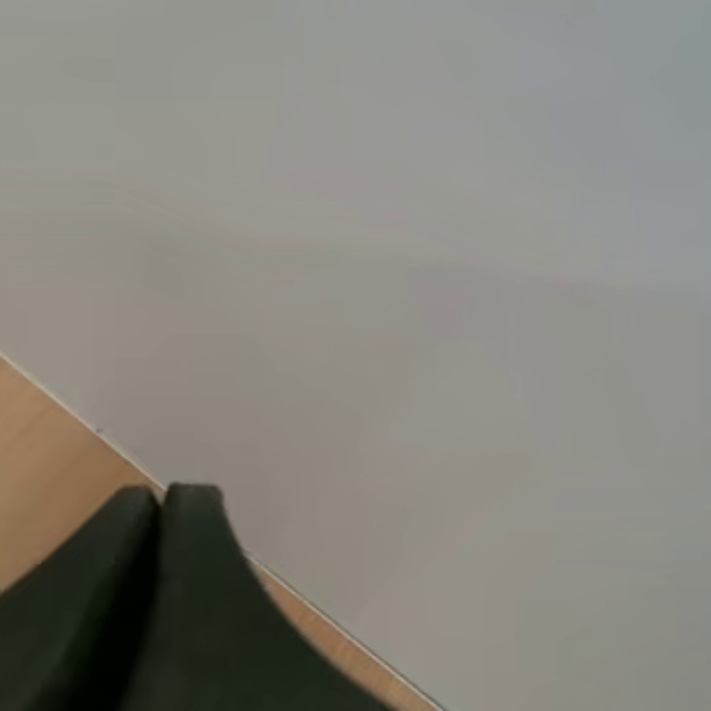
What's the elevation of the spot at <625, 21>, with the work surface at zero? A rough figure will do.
It's 34 cm up.

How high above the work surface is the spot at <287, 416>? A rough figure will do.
It's 12 cm up.

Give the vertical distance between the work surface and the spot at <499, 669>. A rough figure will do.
Its height is 7 cm.

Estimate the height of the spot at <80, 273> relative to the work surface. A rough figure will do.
It's 11 cm up.

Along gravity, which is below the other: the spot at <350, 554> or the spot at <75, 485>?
The spot at <75, 485> is lower.

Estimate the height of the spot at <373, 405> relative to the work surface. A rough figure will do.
It's 17 cm up.

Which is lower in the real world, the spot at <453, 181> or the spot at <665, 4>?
The spot at <453, 181> is lower.

